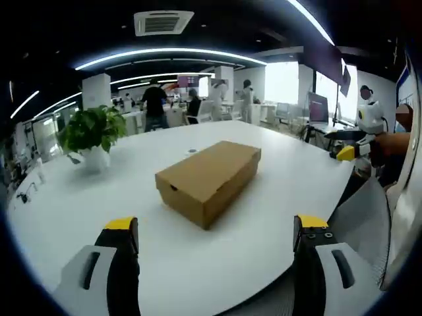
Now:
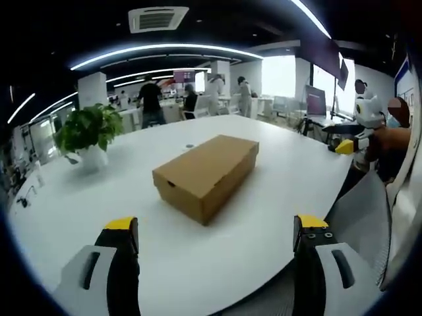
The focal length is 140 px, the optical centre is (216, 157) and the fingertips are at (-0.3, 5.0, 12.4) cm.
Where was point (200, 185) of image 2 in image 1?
[202, 189]
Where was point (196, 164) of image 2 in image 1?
[199, 170]
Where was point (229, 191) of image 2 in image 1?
[231, 197]
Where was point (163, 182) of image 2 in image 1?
[165, 186]
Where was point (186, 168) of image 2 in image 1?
[188, 173]
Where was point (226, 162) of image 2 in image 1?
[228, 168]
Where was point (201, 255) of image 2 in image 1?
[202, 257]
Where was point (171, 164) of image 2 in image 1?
[174, 168]
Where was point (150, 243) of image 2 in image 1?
[151, 245]
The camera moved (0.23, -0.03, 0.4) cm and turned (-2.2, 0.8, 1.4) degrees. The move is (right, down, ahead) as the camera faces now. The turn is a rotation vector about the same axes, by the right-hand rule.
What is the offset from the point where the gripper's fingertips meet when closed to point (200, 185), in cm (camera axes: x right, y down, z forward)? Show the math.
In image 1: (202, 189)
Lens distortion: small
With the camera's turn undone = (202, 189) rotated by (2.2, -0.8, -1.4) degrees = (201, 184)
Shift in x = 201 - 200 = 1 px, too small to triangulate
Estimated depth ≈ 26.2 cm
Right of the camera ≈ -3.0 cm
Down from the camera ≈ 5.4 cm
Offset = (right, down, depth) - fingertips = (-3.0, 5.4, 26.2) - (-0.3, 5.0, 12.4) = (-2.7, 0.4, 13.8) cm
Is that point where the fingertips would close? no
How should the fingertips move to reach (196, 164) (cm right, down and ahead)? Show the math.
In image 1: (199, 170)
Lens distortion: small
With the camera's turn undone = (199, 170) rotated by (2.2, -0.8, -1.4) degrees = (197, 165)
Shift in x = 197 - 196 = 1 px, too small to triangulate
Estimated depth ≈ 33.0 cm
Right of the camera ≈ -4.6 cm
Down from the camera ≈ 1.9 cm
Offset = (right, down, depth) - fingertips = (-4.6, 1.9, 33.0) - (-0.3, 5.0, 12.4) = (-4.3, -3.1, 20.6) cm
Is that point where the fingertips would close? no
